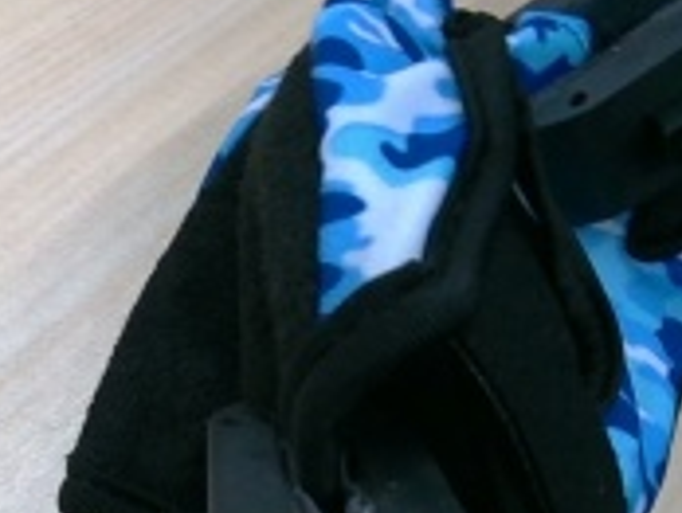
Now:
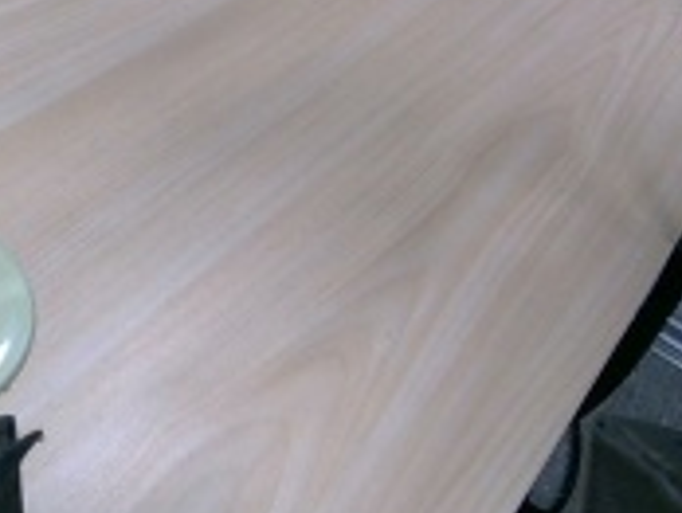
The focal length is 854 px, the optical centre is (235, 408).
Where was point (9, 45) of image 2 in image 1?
out of view
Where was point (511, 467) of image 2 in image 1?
out of view
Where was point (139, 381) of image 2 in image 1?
out of view
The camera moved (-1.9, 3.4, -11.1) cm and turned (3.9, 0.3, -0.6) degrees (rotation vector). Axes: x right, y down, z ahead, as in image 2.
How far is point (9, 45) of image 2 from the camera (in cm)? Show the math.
In image 1: out of view, so can't triangulate
Depth ≈ 29.2 cm
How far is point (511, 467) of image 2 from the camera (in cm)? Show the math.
In image 1: out of view, so can't triangulate
Depth ≈ 23.5 cm
